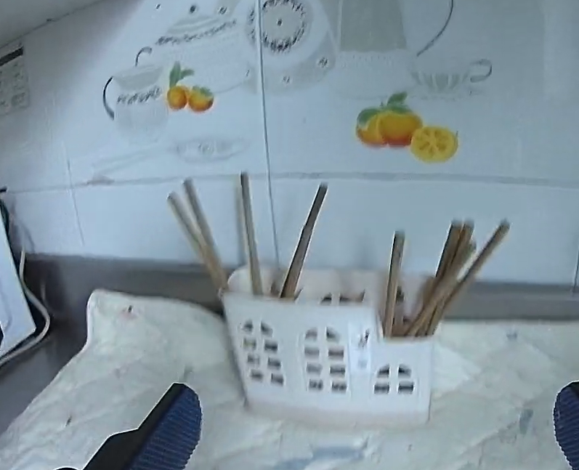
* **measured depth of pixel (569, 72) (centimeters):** 34
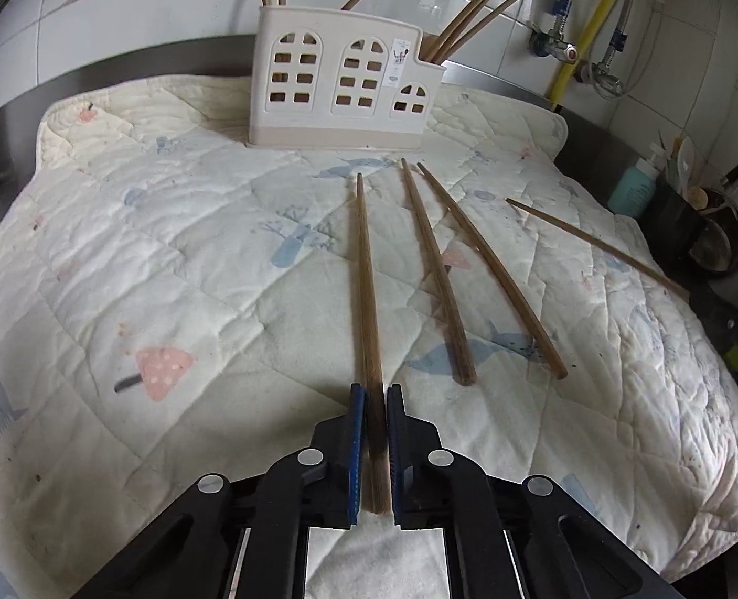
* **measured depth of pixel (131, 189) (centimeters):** 20
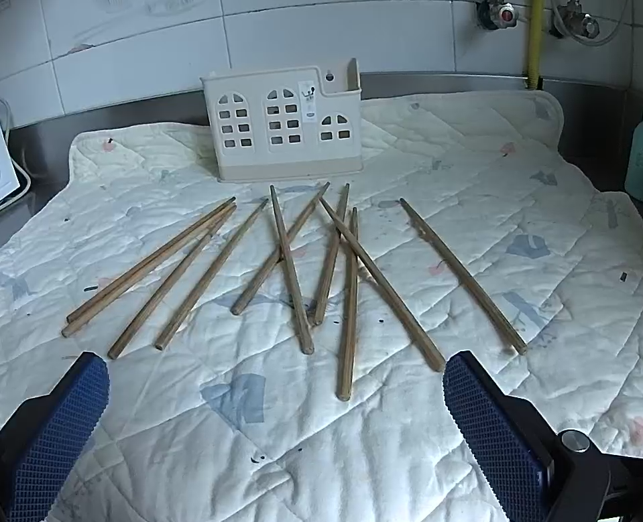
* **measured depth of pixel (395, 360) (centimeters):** 26
